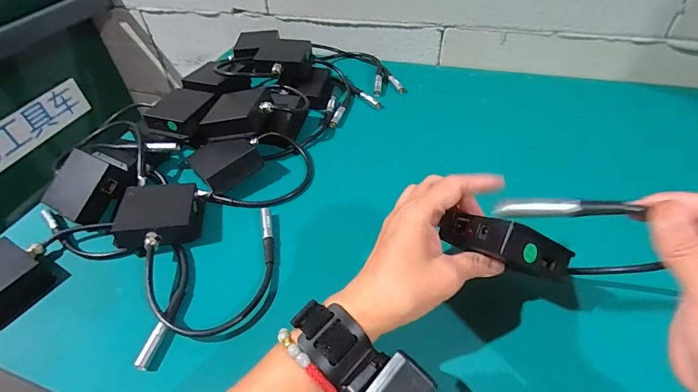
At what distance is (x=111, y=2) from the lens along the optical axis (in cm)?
75.7

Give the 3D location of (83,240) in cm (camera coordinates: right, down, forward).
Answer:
(-28.6, 4.8, 41.4)

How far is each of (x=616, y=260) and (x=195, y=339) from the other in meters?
0.372

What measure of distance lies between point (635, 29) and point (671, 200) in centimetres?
44.2

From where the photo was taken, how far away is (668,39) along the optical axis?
20.60 inches

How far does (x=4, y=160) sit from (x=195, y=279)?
0.587 meters

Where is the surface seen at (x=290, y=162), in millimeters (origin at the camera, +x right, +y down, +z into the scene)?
(-73, -42, 479)

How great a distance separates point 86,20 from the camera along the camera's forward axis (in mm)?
761

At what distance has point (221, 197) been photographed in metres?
0.432

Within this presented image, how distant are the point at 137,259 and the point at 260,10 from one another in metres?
0.491

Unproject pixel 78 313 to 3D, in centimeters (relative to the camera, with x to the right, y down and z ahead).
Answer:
(-25.0, 10.8, 35.4)

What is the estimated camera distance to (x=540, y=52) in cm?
58.1

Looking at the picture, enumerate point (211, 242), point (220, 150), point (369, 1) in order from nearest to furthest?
point (211, 242) < point (220, 150) < point (369, 1)

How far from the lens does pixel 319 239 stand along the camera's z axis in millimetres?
403

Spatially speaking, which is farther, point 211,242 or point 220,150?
point 220,150

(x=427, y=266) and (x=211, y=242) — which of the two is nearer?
(x=427, y=266)

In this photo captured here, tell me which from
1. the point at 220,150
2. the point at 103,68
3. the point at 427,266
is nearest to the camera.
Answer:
the point at 427,266

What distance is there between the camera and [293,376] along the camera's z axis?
23.4 cm

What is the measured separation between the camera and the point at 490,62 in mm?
620

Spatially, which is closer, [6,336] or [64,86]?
[6,336]

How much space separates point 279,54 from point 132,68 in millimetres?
519

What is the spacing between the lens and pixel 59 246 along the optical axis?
0.400 metres

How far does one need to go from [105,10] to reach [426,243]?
2.806 feet
